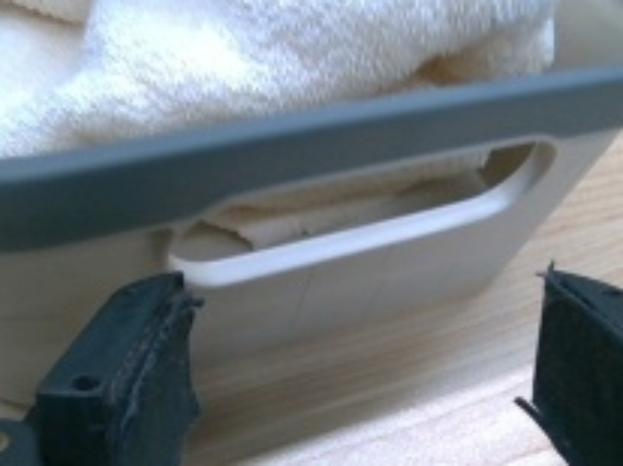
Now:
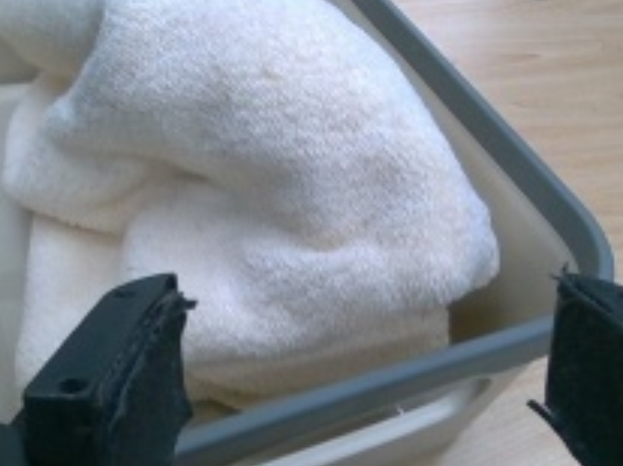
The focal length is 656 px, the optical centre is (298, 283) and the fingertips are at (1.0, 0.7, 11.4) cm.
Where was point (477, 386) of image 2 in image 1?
[537, 166]
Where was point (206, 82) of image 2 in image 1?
out of view
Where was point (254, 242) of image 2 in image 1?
out of view
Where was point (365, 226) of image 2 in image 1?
out of view
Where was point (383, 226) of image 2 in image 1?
out of view
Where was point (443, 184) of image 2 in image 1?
out of view
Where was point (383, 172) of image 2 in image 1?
out of view
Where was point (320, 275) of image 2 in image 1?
out of view
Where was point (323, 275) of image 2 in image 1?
out of view
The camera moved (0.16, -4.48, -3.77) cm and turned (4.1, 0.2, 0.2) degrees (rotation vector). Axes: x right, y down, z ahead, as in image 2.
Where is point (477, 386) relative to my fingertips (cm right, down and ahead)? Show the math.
Match in image 1: (537, 166)
Lens distortion: small
Without the rotation = (537, 166) rotated by (-4.1, -0.2, -0.2) degrees = (532, 213)
Parallax in y = 213 - 386 = -173 px
Pixels from centre = 213 - 283 = -70 px
Depth = (focal length * move down - pixels from centre * move ahead) / parallax = (656 * (-4.48) - (-70) * (-3.77)) / (-173) = (-2938.88 - 263.9) / (-173) = -3202.78 / (-173) = 18.5 cm
Right of the camera = (x - centre x) * depth / focal length = (477 - 298) * 18.5 / 656 = 5.0 cm
Down from the camera = (y - centre y) * depth / focal length = (386 - 283) * 18.5 / 656 = 2.9 cm
Offset = (right, down, depth) - fingertips = (5.0, 2.9, 18.5) - (1.0, 0.7, 11.4) = (4.0, 2.2, 7.1) cm
Is that point where the fingertips would close? no
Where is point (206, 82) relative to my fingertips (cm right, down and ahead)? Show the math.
Match in image 1: out of view, so can't triangulate
Estimated depth: about 16.9 cm
Right of the camera = (x - centre x) * depth / focal length = (206 - 298) * 16.9 / 656 = -2.4 cm
Down from the camera = (y - centre y) * depth / focal length = (82 - 283) * 16.9 / 656 = -5.2 cm
Offset = (right, down, depth) - fingertips = (-2.4, -5.2, 16.9) - (1.0, 0.7, 11.4) = (-3.4, -5.9, 5.5) cm
Is that point where the fingertips would close? no
